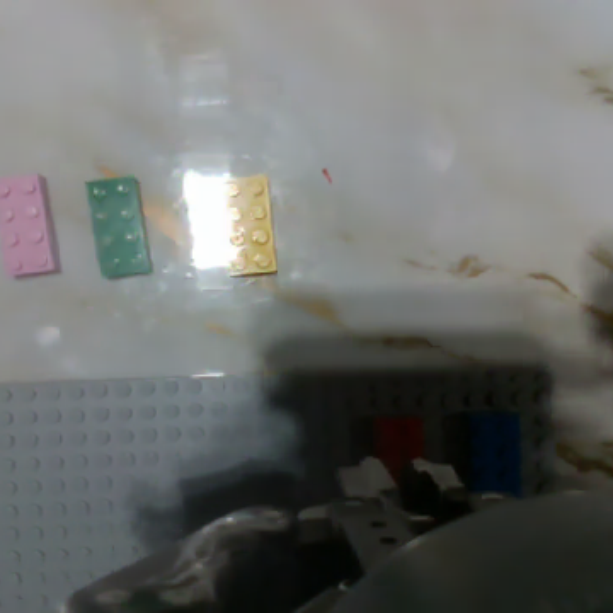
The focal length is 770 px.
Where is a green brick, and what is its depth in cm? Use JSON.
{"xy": [111, 193], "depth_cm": 25.3}
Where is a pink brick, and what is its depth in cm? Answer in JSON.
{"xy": [29, 246], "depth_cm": 25.3}
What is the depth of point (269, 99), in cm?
26.2
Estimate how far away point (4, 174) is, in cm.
26.0
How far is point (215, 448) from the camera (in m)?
0.265
